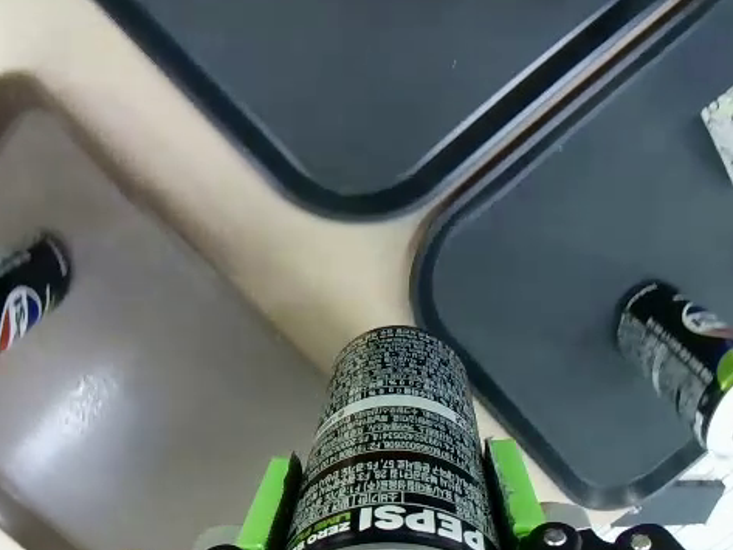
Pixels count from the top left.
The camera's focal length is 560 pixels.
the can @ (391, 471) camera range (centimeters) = 11.7
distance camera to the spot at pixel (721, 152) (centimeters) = 28.2
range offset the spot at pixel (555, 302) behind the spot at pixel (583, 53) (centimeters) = 4.5
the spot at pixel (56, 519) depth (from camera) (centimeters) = 35.6
